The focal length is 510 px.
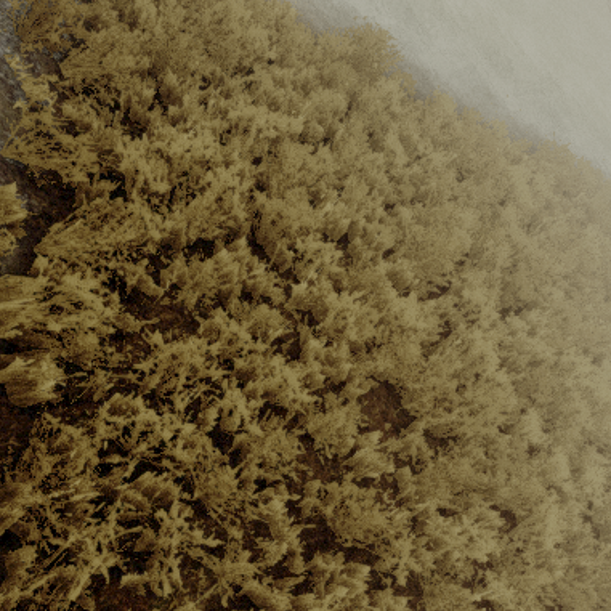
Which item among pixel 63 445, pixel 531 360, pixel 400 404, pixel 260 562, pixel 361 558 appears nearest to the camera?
pixel 63 445

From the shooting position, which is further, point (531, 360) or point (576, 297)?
point (576, 297)

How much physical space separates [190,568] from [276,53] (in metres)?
6.31

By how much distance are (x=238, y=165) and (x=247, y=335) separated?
1807mm

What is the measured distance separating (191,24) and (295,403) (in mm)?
4766

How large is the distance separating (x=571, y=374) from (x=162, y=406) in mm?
5617

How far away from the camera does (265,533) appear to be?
398cm

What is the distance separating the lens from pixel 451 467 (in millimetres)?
4626

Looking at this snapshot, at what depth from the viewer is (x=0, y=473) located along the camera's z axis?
10.0 feet

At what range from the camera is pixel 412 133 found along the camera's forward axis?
26.0ft

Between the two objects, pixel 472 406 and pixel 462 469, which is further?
pixel 472 406

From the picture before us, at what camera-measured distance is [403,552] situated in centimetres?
400

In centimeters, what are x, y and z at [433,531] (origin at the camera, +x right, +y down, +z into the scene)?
(123, 217, 466)

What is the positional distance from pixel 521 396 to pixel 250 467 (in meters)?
4.02

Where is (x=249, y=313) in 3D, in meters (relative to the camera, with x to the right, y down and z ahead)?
(-0.52, 0.10, 5.03)

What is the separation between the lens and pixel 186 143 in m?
4.88

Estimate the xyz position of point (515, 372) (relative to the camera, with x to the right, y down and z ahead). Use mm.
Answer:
(2887, 932, 6734)

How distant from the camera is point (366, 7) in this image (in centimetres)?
1053

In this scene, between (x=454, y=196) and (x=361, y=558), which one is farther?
(x=454, y=196)

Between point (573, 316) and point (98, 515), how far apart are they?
7163 mm

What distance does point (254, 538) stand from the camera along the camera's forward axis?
3903mm

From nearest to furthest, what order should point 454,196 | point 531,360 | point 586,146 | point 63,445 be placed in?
point 63,445 → point 531,360 → point 454,196 → point 586,146

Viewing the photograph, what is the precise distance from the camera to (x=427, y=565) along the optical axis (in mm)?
4351
